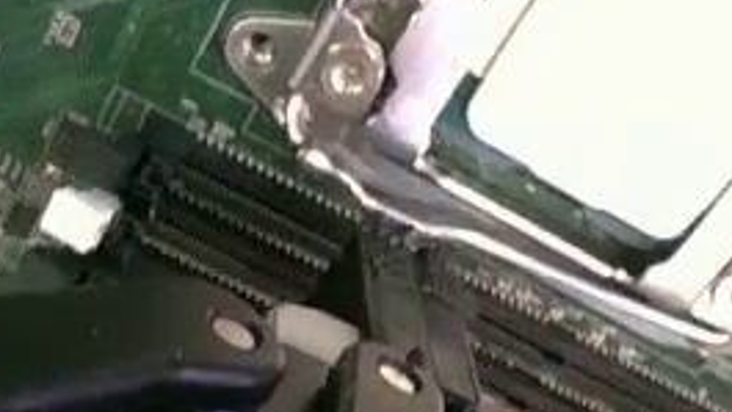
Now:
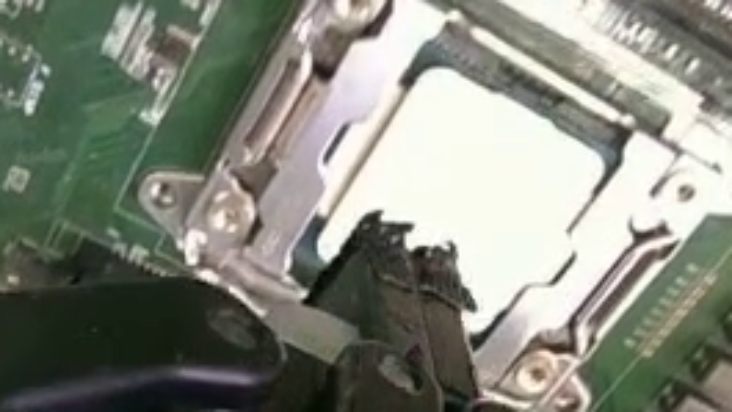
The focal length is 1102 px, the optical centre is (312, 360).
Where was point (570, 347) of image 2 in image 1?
out of view
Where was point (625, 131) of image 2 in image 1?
out of view
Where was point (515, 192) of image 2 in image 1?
out of view
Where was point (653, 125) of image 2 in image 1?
out of view
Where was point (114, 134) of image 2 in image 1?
out of view
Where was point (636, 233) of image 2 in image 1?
out of view
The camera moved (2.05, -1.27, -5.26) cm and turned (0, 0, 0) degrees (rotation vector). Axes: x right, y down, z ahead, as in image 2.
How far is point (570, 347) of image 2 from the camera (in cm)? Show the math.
Match in image 1: out of view, so can't triangulate
Depth by eye ≈ 21.9 cm
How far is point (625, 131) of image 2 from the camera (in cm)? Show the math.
Match in image 1: out of view, so can't triangulate
Depth by eye ≈ 19.3 cm
